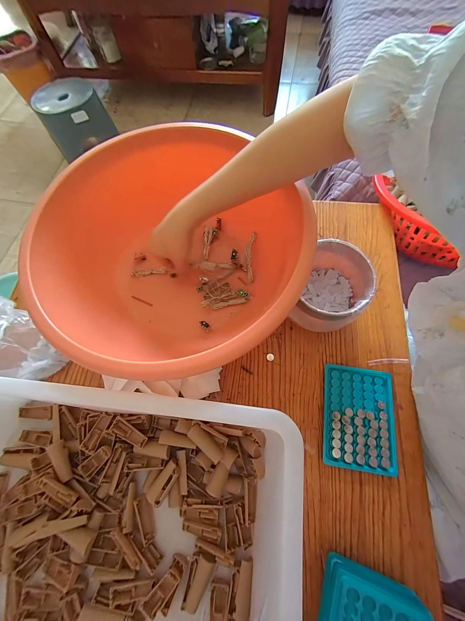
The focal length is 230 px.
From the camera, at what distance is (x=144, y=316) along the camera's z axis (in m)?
0.388

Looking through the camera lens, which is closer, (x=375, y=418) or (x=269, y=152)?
(x=269, y=152)

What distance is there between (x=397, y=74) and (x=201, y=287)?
0.317m

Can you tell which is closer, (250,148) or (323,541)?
(250,148)

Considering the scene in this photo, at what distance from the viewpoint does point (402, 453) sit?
30.9cm

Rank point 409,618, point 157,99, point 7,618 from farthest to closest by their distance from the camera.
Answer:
1. point 157,99
2. point 7,618
3. point 409,618

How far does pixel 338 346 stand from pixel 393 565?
26.4 cm

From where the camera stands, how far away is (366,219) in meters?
0.436

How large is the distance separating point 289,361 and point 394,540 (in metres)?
0.243

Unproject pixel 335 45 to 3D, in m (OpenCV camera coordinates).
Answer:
(0.387, -0.990, 0.859)

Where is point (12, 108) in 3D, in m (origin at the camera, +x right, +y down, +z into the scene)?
(-1.429, -1.308, 1.488)

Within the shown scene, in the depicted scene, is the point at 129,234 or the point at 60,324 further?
the point at 129,234

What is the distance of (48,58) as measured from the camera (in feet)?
3.825

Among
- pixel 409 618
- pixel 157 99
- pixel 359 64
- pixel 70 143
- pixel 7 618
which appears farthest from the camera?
pixel 157 99

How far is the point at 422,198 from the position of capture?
21.5 cm

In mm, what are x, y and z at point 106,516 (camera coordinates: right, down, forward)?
(-159, 258, 288)

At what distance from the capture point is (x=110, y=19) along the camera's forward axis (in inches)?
40.16

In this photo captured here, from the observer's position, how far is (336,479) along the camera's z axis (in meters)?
0.309

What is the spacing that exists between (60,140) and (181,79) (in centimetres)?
72.7

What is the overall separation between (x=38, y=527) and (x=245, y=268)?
1.423 feet

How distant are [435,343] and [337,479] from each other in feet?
0.720

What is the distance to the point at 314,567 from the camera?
0.907ft

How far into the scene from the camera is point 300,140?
22.8 cm
